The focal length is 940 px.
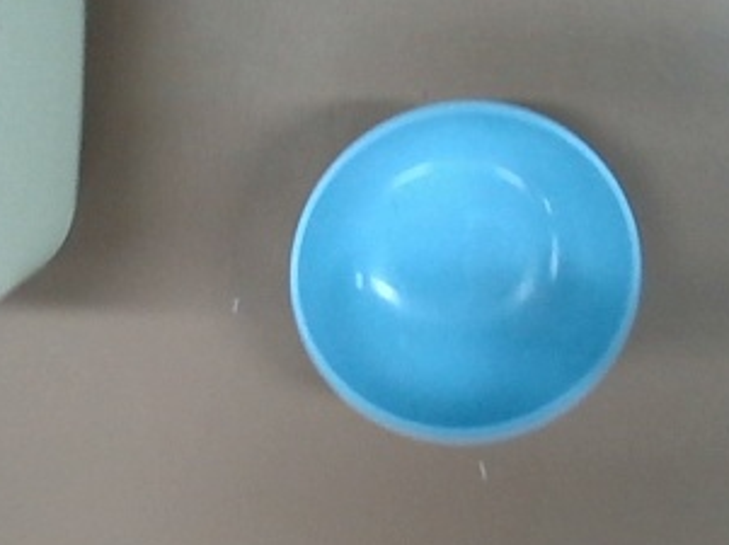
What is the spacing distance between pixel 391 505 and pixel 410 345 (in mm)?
93

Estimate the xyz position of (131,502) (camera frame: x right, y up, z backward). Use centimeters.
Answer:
(-11.2, -11.1, -44.5)

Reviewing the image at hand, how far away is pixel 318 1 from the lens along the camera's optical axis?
1.275ft

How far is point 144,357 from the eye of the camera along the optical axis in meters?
0.427

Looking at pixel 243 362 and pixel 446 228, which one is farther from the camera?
pixel 243 362

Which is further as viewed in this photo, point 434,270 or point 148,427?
point 148,427

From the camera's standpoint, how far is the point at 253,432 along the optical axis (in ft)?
1.432

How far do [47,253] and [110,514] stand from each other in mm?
145

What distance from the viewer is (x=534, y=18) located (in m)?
0.390

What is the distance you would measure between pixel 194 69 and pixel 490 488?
0.233 metres

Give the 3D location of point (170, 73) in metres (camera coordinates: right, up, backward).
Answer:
(-0.081, 0.083, -0.396)

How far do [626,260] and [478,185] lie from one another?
0.066 m

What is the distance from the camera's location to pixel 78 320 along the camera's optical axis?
423mm

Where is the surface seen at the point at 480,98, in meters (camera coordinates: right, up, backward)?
(0.049, 0.073, -0.399)

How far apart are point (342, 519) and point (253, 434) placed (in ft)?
0.199

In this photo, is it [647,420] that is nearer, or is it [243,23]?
[243,23]

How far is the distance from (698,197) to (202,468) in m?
0.256

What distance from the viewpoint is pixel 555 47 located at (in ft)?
1.289

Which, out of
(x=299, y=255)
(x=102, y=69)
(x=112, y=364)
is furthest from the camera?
(x=112, y=364)

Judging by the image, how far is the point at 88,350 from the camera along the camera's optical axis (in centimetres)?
42.6

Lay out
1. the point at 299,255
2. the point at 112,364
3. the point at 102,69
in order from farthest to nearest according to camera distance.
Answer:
the point at 112,364
the point at 102,69
the point at 299,255

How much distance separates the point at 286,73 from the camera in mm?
396

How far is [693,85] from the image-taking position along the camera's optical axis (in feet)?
1.299
